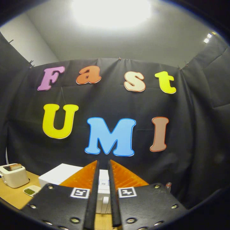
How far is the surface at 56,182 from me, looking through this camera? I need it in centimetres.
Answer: 29.4 cm
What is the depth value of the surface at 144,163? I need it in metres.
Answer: 0.639 m
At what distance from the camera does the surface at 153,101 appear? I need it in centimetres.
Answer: 76.4 cm
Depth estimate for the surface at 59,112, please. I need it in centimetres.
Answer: 71.6 cm
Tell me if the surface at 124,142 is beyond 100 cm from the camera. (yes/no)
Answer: No
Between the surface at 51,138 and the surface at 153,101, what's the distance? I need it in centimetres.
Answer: 83.4 cm
